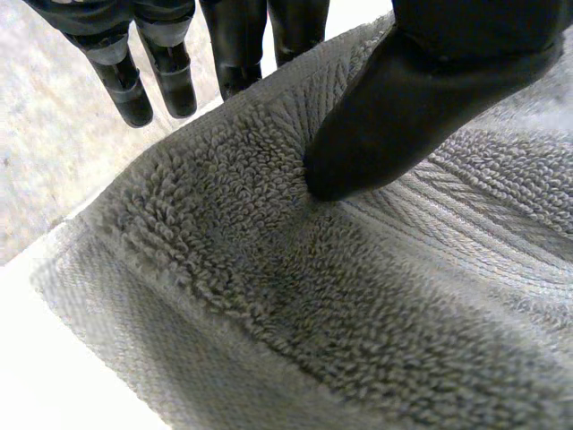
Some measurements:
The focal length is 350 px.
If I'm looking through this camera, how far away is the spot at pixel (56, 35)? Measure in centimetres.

Roughly 46.2 centimetres.

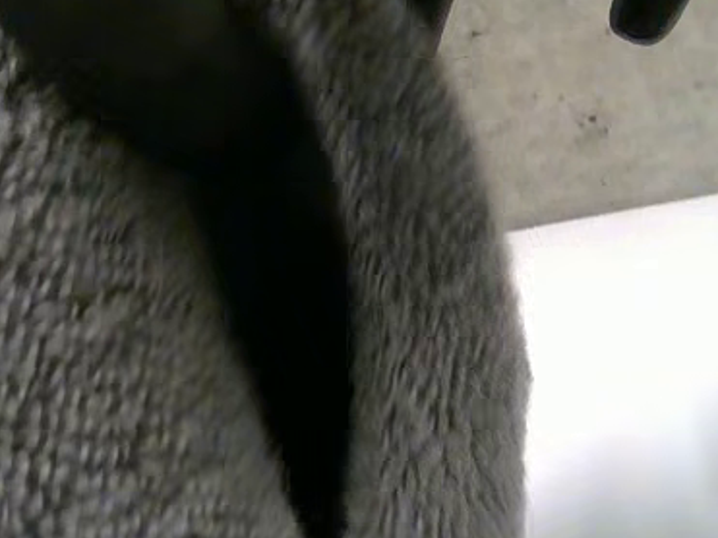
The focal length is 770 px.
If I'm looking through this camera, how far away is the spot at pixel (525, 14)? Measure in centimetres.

Roughly 59.9 centimetres.

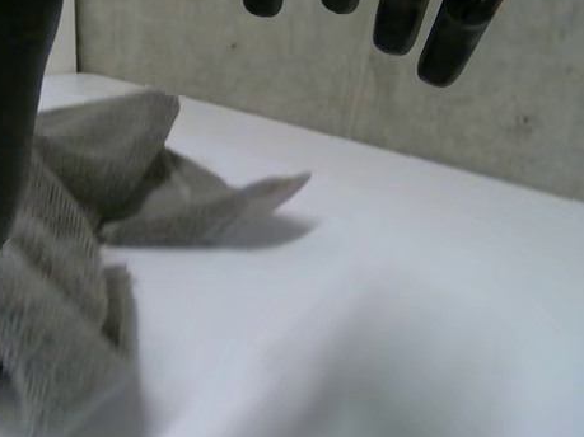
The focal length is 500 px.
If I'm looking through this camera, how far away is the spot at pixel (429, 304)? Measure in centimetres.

Roughly 36.3 centimetres.

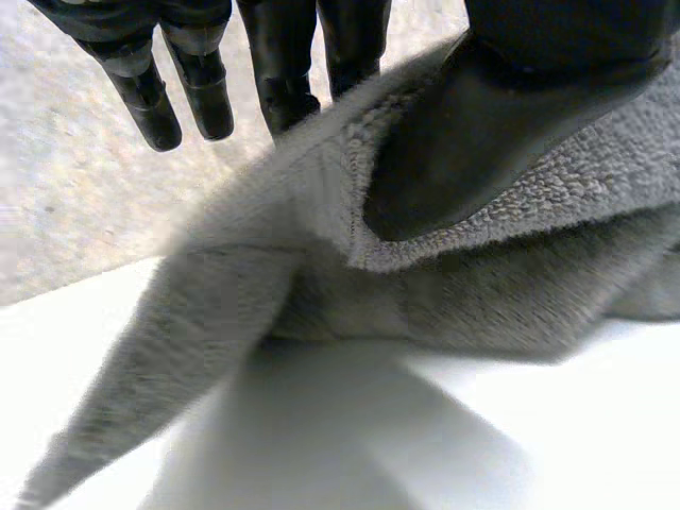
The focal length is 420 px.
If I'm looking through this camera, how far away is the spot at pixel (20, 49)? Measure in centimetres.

Roughly 48.6 centimetres.

